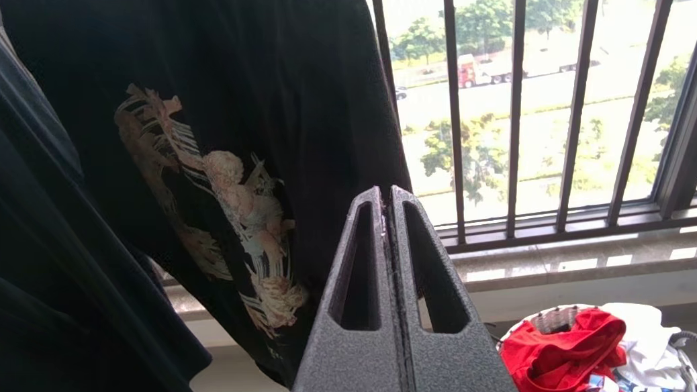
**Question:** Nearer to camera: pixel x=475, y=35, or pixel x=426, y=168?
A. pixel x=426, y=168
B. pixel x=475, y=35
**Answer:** B.

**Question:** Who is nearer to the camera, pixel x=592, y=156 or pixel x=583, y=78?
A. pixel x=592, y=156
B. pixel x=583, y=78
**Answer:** B.

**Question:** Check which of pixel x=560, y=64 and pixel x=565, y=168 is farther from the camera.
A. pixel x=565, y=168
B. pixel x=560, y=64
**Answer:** A.

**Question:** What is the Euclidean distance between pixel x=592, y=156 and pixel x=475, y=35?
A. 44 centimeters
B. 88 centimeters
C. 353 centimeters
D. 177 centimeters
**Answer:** A.

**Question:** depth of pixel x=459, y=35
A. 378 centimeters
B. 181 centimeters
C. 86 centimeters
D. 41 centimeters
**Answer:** C.

